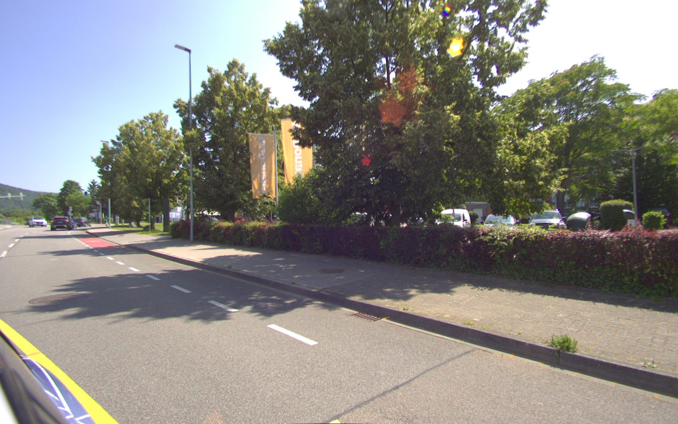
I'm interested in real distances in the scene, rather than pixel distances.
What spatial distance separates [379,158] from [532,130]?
527 centimetres

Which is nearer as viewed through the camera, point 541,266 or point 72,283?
point 541,266

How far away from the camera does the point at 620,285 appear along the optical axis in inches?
225

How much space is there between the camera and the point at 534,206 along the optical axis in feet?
35.2

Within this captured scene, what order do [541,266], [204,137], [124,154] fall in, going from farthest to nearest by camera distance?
[124,154] > [204,137] > [541,266]

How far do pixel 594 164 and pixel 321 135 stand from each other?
30973 millimetres

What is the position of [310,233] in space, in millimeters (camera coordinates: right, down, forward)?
(-748, 705, 11557)

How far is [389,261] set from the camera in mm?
9156

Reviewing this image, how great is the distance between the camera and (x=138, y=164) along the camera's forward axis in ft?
106

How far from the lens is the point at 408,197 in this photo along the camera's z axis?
10.3m

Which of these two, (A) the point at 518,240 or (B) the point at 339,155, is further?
(B) the point at 339,155

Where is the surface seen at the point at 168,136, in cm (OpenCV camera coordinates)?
(-1472, -640, 3139)

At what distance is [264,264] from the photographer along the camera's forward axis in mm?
9687

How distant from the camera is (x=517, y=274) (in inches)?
271

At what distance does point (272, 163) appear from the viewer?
20155 millimetres

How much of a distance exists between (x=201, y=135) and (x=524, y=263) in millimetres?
16917

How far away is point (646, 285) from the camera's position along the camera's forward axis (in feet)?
17.9

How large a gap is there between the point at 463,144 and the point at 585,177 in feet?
101

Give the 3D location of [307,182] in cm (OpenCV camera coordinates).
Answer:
(-102, -106, 1342)

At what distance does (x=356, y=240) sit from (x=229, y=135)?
12.9 m

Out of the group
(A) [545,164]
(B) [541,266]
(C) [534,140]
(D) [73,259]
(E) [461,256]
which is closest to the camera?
(B) [541,266]

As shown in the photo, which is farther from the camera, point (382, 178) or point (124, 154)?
point (124, 154)

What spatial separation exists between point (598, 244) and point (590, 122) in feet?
100
